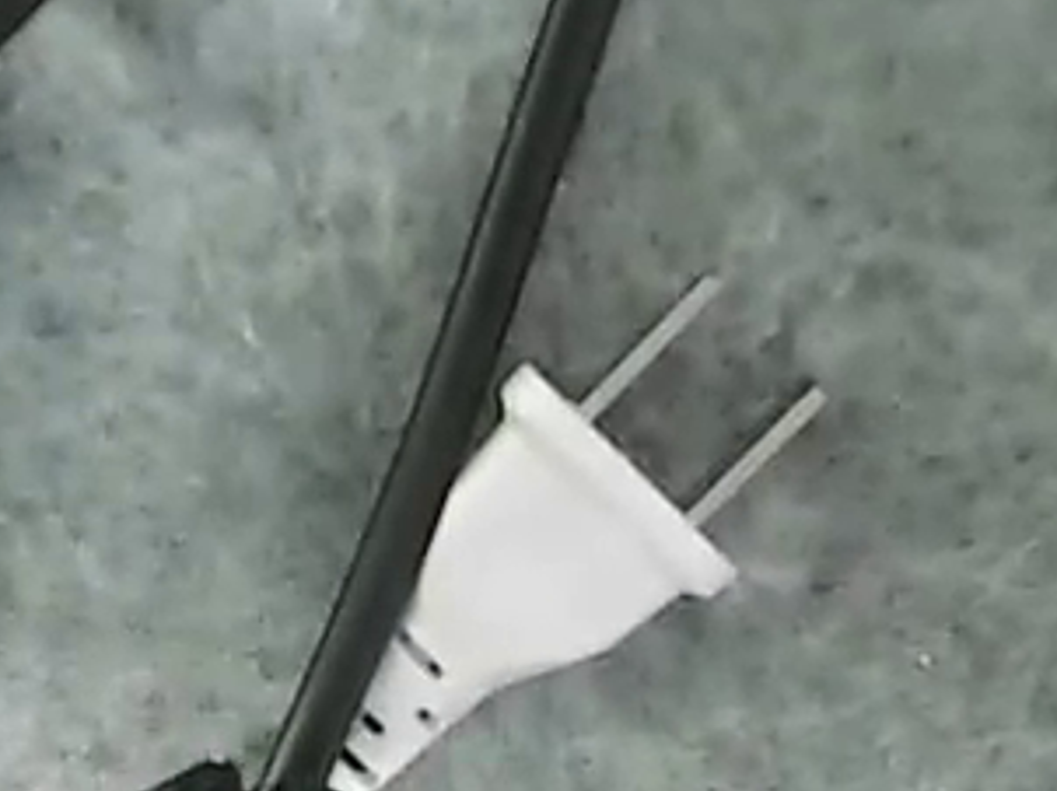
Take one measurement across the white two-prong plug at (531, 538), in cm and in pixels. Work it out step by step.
Actual size ≈ 2.0 cm
Opposite edges: (448, 497), (667, 606)
Size in pixels = √((667 - 448)² + (606 - 497)²) = 245 px
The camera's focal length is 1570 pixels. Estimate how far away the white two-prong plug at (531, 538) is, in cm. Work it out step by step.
Depth = focal length × actual size / size in pixels = 1570 × 2.0 / 245 = 12.8 cm
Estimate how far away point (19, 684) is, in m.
0.145
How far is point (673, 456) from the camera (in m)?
0.138
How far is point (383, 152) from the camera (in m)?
0.134
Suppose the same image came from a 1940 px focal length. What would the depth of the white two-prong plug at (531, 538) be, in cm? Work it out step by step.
Depth = focal length × actual size / size in pixels = 1940 × 2.0 / 245 = 15.8 cm
